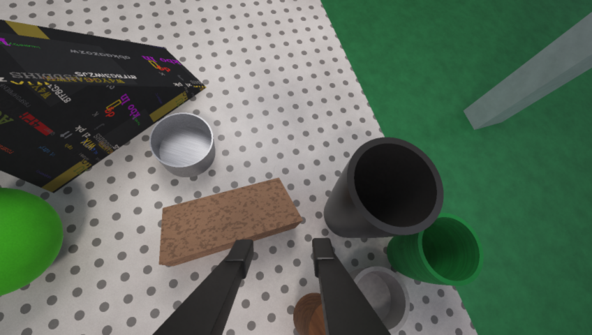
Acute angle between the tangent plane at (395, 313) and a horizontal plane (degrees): 89
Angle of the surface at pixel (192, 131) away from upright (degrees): 89
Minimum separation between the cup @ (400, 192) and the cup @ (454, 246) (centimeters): 1.0
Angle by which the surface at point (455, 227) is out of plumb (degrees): 1
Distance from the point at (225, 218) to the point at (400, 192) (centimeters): 13.0
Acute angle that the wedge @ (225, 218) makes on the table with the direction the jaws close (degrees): 17
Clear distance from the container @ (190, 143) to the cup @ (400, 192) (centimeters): 10.1
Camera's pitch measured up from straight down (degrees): 23
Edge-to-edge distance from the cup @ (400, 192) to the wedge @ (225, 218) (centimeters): 2.2
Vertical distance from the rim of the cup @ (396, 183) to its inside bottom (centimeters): 8.9
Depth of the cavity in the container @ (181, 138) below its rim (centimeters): 2.1
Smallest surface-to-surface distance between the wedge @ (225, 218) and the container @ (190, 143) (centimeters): 2.0
